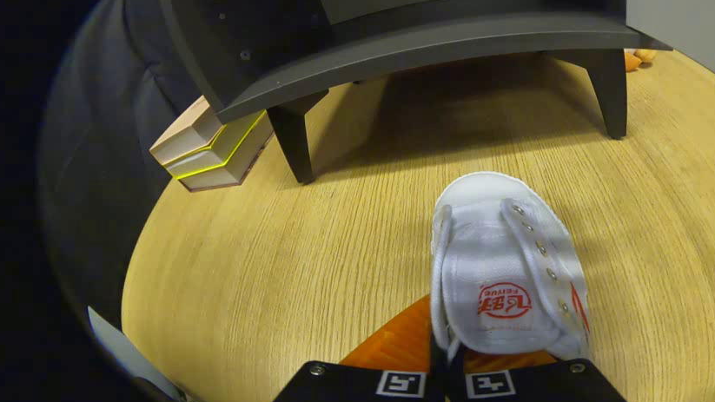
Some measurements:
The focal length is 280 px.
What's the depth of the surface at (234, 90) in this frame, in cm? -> About 22 centimeters.
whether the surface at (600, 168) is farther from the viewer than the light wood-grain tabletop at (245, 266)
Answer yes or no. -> no
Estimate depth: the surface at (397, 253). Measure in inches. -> It's roughly 8 inches from the lens.
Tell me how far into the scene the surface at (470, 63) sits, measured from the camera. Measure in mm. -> That's 350 millimeters.
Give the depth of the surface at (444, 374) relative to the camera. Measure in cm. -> 8 centimeters.
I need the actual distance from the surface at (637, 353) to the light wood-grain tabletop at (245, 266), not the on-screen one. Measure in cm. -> Somewhere around 32 centimeters.
